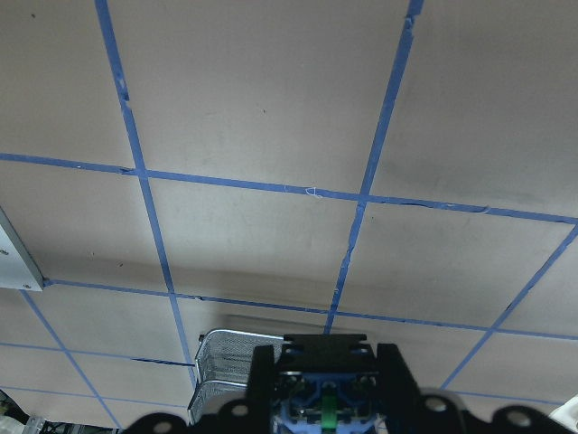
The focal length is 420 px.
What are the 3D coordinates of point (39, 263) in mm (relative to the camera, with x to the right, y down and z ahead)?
(-360, 67, 591)

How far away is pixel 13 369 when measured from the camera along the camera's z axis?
893mm

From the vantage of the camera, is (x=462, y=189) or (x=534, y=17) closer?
(x=534, y=17)

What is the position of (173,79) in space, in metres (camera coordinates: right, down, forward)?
(-0.105, -0.120, 0.367)

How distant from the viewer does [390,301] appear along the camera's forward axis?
1.933 ft

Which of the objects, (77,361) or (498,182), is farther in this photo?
(77,361)

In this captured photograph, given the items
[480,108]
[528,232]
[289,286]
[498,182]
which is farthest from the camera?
[289,286]

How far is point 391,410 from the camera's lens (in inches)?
5.06

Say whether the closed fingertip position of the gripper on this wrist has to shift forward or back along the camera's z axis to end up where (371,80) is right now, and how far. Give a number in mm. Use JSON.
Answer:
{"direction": "forward", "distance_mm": 193}

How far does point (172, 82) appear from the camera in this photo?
0.37m

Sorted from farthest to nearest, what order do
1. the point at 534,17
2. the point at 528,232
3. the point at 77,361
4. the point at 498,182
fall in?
the point at 77,361 > the point at 528,232 > the point at 498,182 > the point at 534,17

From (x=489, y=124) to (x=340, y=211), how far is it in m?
0.17

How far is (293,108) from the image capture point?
0.38 m

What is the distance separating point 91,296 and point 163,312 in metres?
0.11

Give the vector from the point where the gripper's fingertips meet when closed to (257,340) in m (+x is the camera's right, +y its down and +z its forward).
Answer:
(-0.067, 0.136, 0.494)

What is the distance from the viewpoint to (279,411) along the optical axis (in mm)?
134

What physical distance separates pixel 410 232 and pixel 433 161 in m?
0.10

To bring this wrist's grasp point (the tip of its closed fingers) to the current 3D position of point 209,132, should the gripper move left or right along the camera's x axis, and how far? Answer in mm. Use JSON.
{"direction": "left", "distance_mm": 92}

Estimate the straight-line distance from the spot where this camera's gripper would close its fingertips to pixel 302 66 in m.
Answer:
0.26

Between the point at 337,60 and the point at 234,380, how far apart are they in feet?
1.98

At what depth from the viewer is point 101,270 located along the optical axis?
0.59m

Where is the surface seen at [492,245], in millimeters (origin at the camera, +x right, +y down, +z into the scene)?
(233, 34, 487)

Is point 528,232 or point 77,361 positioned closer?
point 528,232

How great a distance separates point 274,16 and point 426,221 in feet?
0.89

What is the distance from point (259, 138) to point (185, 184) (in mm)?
108

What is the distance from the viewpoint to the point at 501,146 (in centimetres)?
38.9

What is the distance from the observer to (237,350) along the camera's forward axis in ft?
2.23
